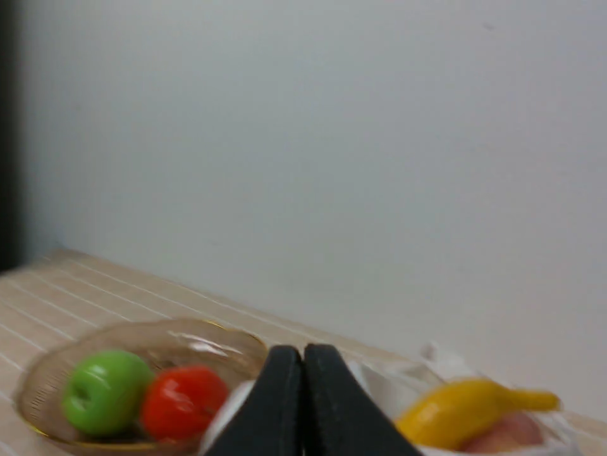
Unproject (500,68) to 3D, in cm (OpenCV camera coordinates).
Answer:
(19.5, -15.9, 58.2)

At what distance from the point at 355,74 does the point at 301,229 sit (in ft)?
0.682

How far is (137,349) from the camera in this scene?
69.0cm

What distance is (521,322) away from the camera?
0.618 m

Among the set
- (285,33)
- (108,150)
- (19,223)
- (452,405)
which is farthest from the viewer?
(19,223)

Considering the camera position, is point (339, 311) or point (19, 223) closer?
point (339, 311)

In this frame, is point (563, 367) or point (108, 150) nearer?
point (563, 367)

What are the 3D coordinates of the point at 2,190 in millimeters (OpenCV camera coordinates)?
(-623, -78, 1177)

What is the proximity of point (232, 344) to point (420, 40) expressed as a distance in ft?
1.308

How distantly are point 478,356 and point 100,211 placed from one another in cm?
67.2

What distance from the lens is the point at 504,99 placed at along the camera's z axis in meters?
0.586

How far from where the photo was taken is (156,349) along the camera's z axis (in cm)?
69.3

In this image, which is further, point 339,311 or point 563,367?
point 339,311

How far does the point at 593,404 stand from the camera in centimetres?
59.7

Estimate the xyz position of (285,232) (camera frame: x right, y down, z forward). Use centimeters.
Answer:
(-2.4, 0.6, 77.0)

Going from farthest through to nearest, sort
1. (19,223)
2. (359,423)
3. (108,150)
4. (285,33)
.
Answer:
1. (19,223)
2. (108,150)
3. (285,33)
4. (359,423)

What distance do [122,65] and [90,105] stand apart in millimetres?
110

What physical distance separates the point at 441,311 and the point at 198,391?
0.994ft

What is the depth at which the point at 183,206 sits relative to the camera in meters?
0.873

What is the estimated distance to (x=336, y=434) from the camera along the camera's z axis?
0.267ft

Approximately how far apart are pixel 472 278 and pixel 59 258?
77.0 cm

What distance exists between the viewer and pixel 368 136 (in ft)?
2.217

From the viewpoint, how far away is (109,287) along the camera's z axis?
924 mm
